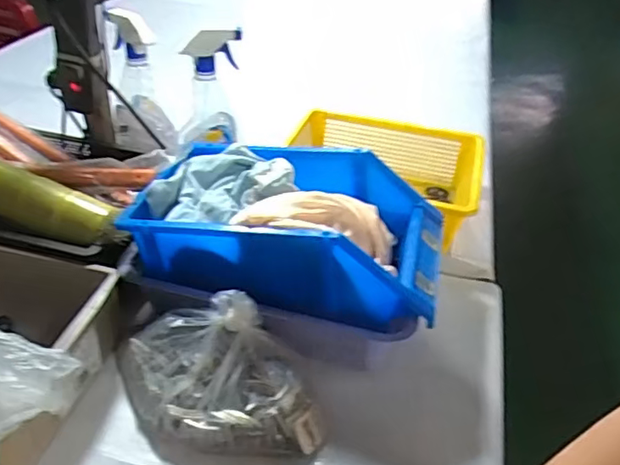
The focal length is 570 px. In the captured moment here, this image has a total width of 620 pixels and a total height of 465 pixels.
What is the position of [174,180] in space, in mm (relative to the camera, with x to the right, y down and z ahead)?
(-167, -64, 691)

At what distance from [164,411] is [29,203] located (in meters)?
0.301

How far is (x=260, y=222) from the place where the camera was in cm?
59.7

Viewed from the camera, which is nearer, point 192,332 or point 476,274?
point 192,332

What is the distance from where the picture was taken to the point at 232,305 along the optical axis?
580 millimetres

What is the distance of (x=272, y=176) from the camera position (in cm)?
70.9

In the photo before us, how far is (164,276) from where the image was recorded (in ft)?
2.193

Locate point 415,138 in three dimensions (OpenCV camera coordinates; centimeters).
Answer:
(18.7, -16.7, 101.5)

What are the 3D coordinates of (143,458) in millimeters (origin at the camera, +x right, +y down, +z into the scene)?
(-166, 226, 560)

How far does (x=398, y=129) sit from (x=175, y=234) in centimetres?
50.5

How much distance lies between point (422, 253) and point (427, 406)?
17.6cm

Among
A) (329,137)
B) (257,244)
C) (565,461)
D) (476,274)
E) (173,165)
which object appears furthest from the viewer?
(329,137)

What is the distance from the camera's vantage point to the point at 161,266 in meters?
0.664

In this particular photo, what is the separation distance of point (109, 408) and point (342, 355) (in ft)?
0.865

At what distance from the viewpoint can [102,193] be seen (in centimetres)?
75.0

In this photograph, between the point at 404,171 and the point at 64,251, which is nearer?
the point at 64,251

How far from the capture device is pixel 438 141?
1.025 metres

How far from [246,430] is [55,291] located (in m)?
0.281

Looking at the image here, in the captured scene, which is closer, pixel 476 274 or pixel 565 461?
pixel 565 461

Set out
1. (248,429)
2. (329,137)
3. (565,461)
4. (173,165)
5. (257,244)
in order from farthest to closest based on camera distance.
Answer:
(329,137)
(173,165)
(257,244)
(248,429)
(565,461)

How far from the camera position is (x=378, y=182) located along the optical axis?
2.466 ft

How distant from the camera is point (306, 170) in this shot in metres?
0.731

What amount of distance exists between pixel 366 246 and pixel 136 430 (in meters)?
0.324
